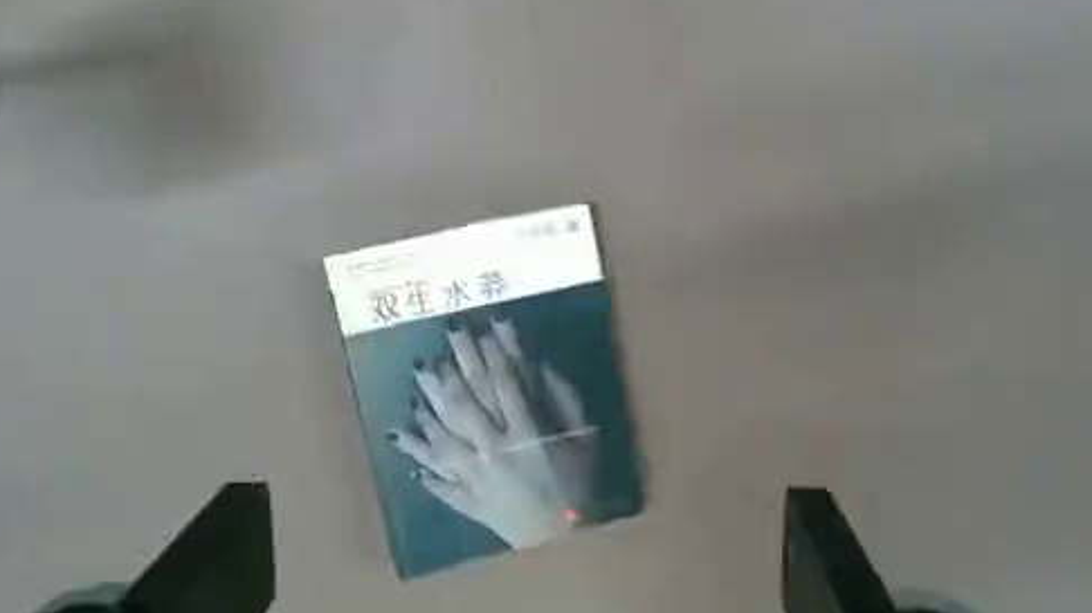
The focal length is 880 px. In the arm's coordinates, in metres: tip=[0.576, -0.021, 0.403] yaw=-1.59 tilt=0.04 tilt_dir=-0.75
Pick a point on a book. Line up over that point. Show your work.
Book: at (477, 328)
Where the gripper would land: (562, 235)
Offset right in the image ≈ -0.053 m
Offset up in the image ≈ -0.058 m
Image right, in the arm's axes = (cos(yaw), sin(yaw)) = (cos(-1.59), sin(-1.59)) = (-0.019, -1.000)
Image up, in the arm's axes = (-sin(yaw), cos(yaw)) = (1.000, -0.019)
Move = offset right × image right + offset up × image up = -0.053 × (-0.019, -1.000) + (-0.058) × (1.000, -0.019) = (-0.057, 0.054) m
Goal = tip + move = (0.576, -0.021) + (-0.057, 0.054) = (0.519, 0.033) m
Length of the move = √((-0.057)² + 0.054²) = 0.079 m
Lined up already (within 0.02 m)? 0.079 ≥ 0.02, so no
